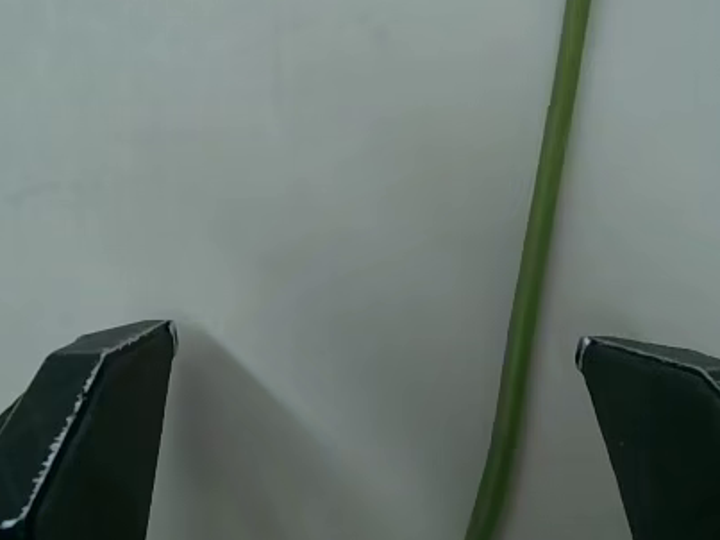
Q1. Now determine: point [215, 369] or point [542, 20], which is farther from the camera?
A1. point [542, 20]

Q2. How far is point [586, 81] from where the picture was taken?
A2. 13.1 centimetres

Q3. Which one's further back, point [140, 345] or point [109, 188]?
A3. point [109, 188]

